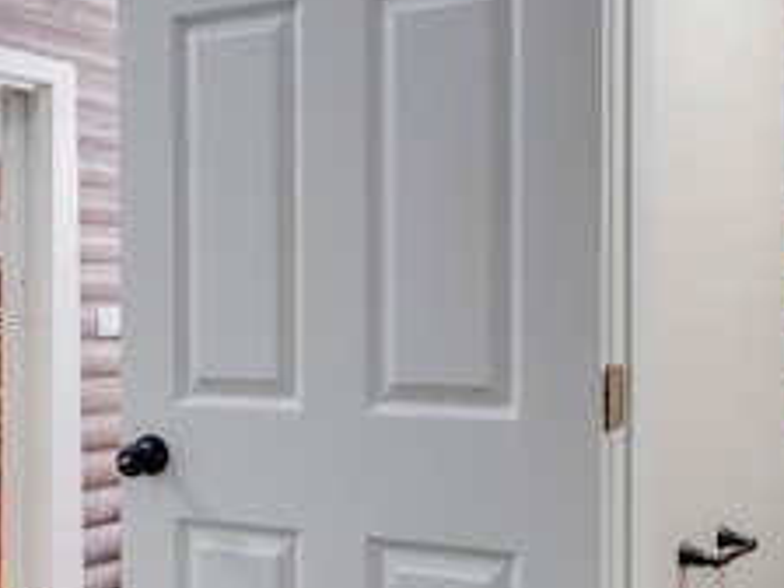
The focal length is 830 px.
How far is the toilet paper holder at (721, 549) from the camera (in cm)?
165.3
